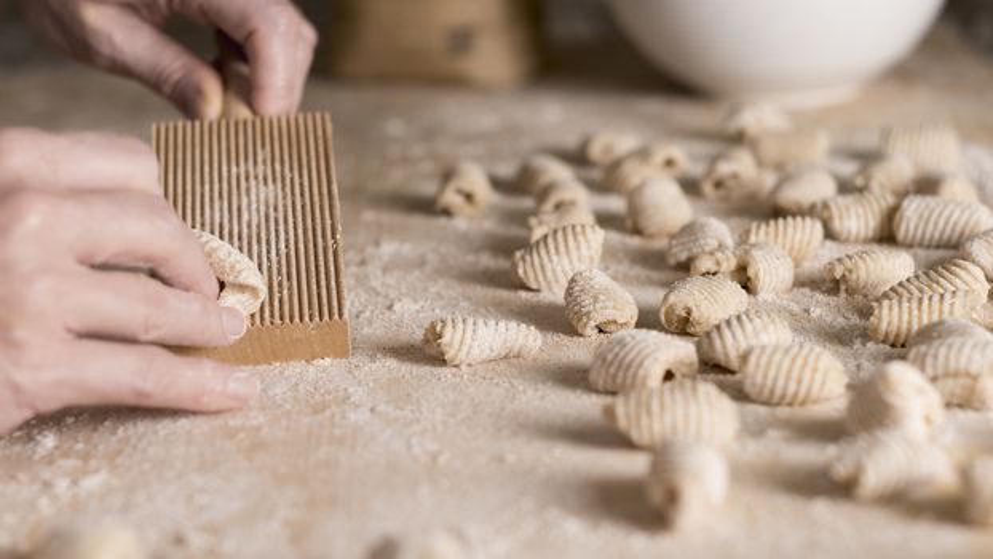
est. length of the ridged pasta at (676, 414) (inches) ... 1.4
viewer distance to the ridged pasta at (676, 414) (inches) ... 21.9
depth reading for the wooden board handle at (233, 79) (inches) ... 28.5
